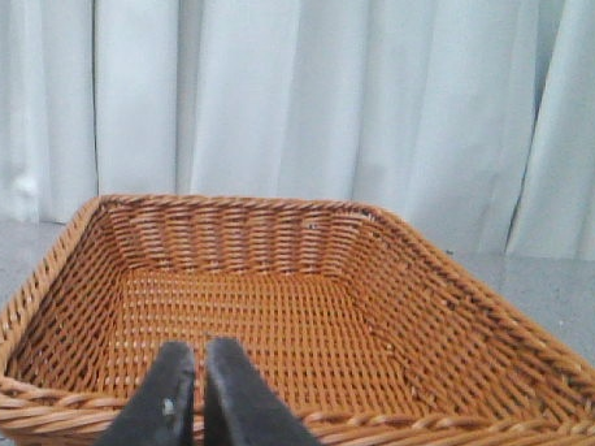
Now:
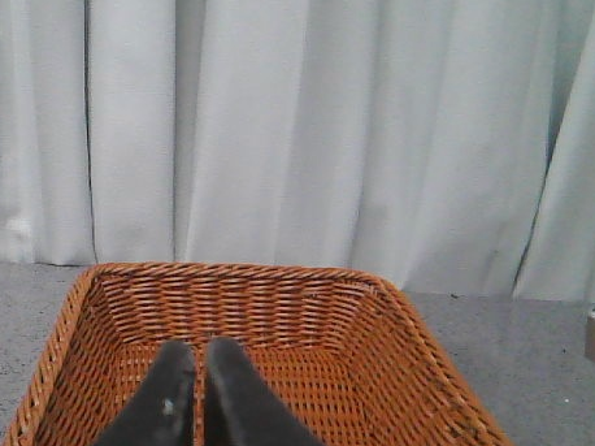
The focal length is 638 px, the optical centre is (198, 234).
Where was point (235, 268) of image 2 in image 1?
[237, 199]
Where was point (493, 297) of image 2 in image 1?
[487, 253]
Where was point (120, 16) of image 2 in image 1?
out of view
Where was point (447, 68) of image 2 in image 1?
[437, 24]
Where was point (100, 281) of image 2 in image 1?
[106, 209]
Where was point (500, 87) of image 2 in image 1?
[488, 41]
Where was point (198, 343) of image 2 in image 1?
[201, 271]
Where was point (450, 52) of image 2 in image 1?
[439, 9]
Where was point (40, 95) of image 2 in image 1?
[50, 50]
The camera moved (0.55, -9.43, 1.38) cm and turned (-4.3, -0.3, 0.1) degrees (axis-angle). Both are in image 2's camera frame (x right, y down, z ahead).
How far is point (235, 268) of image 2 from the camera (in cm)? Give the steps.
In image 1: (237, 199)
Lens distortion: small
With the camera's turn undone = (237, 199) rotated by (4.3, 0.3, -0.1) degrees = (241, 151)
Disparity in y = 151 - 268 = -117 px
Pixels from centre = 151 - 234 = -83 px
Depth = (focal length * move down - pixels from centre * move ahead) / disparity = (638 * (-9.43) - (-83) * 1.38) / (-117) = (-6016.34 - (-114.54)) / (-117) = -5901.8 / (-117) = 50.4 cm
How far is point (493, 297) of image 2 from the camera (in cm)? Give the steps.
In image 1: (487, 253)
Lens distortion: small
With the camera's turn undone = (487, 253) rotated by (4.3, 0.3, -0.1) degrees = (491, 205)
Disparity in y = 205 - 297 = -92 px
Pixels from centre = 205 - 234 = -29 px
Depth = (focal length * move down - pixels from centre * move ahead) / disparity = (638 * (-9.43) - (-29) * 1.38) / (-92) = (-6016.34 - (-40.02)) / (-92) = -5976.32 / (-92) = 65.0 cm
